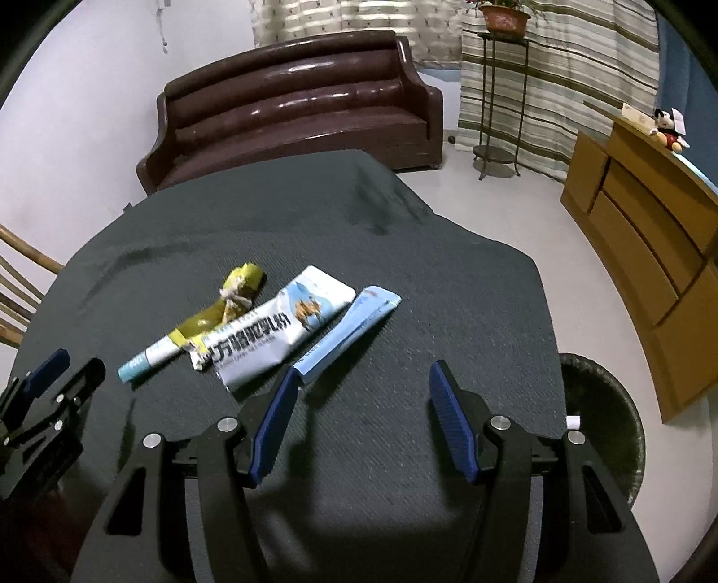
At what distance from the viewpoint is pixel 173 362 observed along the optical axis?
162mm

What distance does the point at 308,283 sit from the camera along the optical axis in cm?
18.2

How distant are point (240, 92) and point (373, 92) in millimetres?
911

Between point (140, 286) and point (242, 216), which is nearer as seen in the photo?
point (140, 286)

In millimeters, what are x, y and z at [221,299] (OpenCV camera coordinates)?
(-102, -2, 178)

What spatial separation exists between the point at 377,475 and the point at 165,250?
30.2cm

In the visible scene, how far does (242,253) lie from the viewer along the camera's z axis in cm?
22.6

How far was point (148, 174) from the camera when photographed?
3.661 feet

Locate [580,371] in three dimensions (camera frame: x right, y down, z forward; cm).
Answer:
(24.7, 8.0, 23.5)

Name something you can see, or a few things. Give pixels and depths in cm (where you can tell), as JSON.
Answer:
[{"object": "wooden cabinet", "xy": [642, 251]}, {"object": "dark round trash bin", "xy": [606, 422]}, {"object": "light blue sachet", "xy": [348, 334], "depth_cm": 14.7}, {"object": "crumpled yellow wrapper", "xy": [216, 310], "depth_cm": 17.1}]

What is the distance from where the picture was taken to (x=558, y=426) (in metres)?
0.112

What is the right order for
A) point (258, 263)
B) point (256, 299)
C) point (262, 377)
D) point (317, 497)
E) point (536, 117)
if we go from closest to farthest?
point (317, 497)
point (262, 377)
point (256, 299)
point (258, 263)
point (536, 117)

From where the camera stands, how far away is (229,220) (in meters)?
0.303

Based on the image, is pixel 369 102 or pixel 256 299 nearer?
pixel 256 299

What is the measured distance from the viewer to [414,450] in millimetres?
119

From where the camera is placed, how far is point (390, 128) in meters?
1.306

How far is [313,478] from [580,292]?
3.876ft

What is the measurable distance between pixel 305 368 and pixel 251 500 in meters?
0.079
